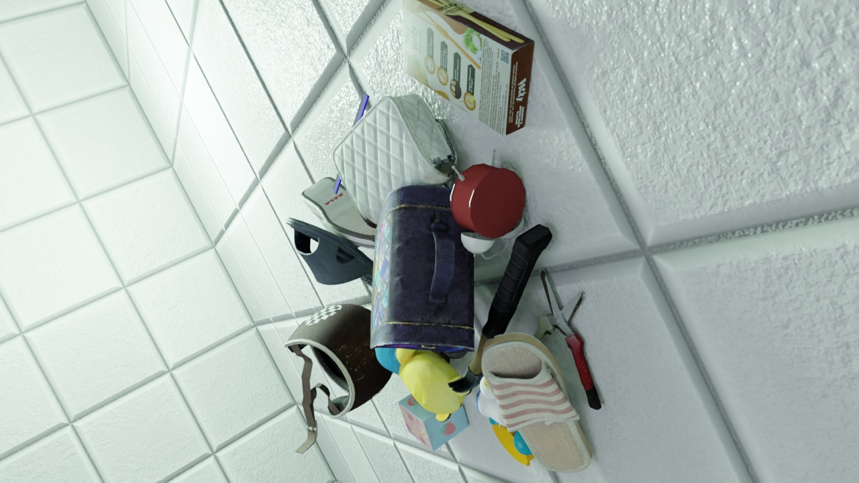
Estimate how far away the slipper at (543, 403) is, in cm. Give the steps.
Edges: (505, 333), (564, 472)
True span across the line of sight ~ 20.3 cm
Apparent span = sqrt((564 - 505)**2 + (472 - 333)**2) = 151 px
Focal length ~ 620 px
Depth = focal length * true span / apparent span = 620 * 20.3 / 151 = 83.4 cm
